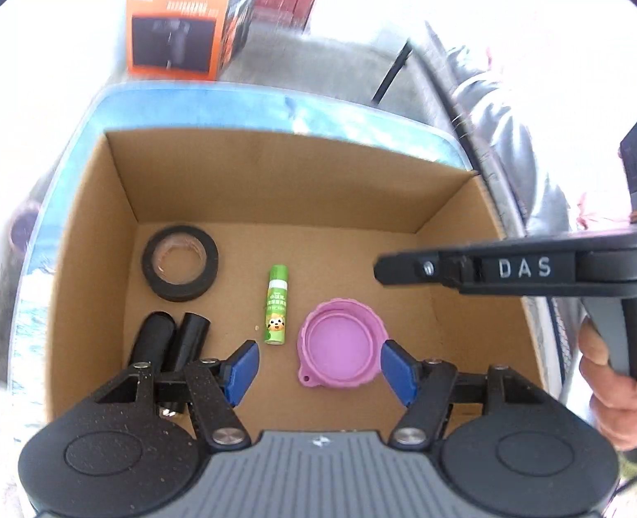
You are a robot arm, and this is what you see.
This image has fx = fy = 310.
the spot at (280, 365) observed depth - 24 cm
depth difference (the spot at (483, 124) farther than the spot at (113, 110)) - 26 cm
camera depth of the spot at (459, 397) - 9 cm
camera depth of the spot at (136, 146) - 19 cm
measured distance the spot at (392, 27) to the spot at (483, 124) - 137 cm
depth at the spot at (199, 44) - 89 cm
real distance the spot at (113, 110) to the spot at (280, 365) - 38 cm
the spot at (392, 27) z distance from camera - 140 cm
